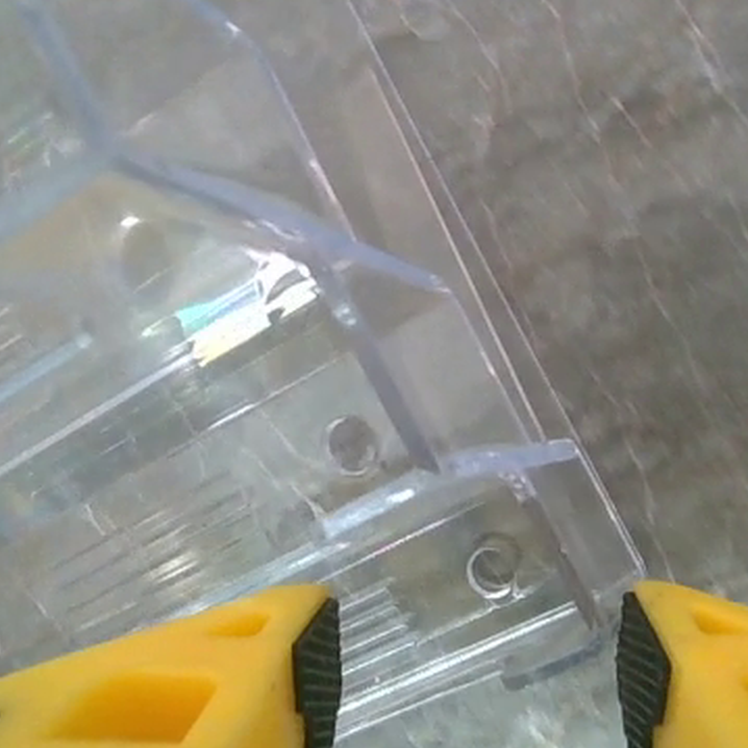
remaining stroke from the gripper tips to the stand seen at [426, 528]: 2.4 cm.
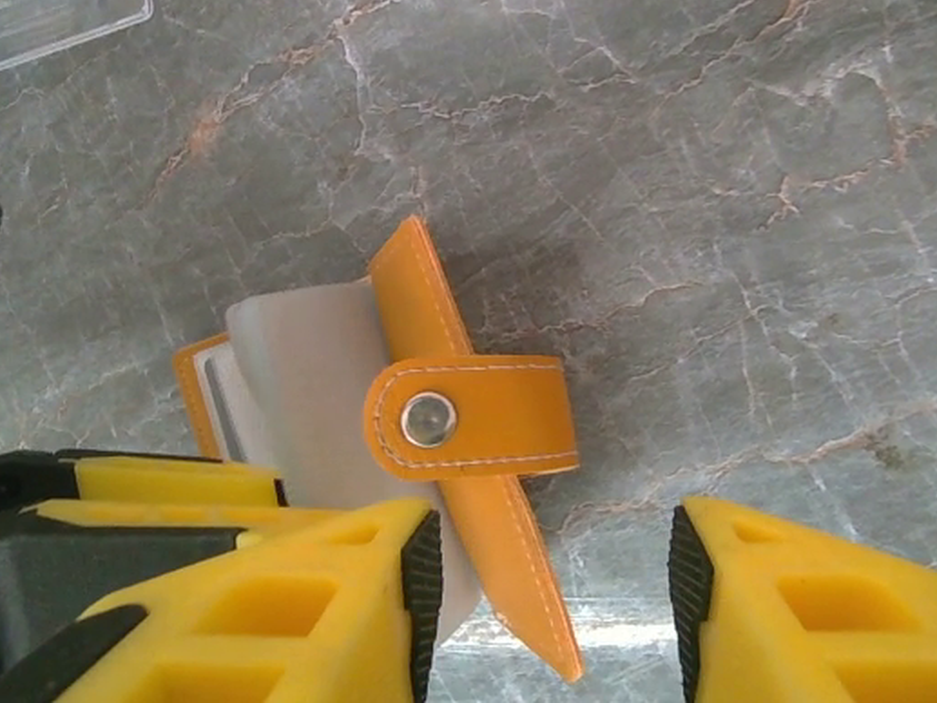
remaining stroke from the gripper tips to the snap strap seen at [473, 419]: 4.5 cm.
